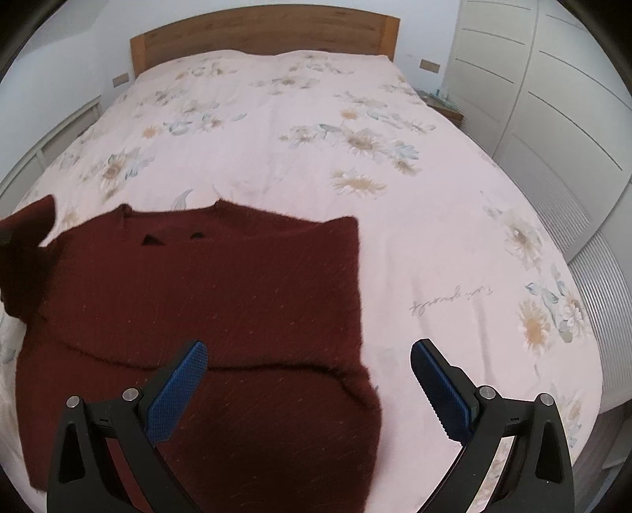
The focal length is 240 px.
depth of point (x=361, y=215)
Roughly is fine. Spell it out.
thirty-two centimetres
depth of point (x=323, y=337)
Roughly is fine. Spell it out.
twenty centimetres
depth of point (x=416, y=151)
Roughly is fine. Spell it out.
forty-six centimetres
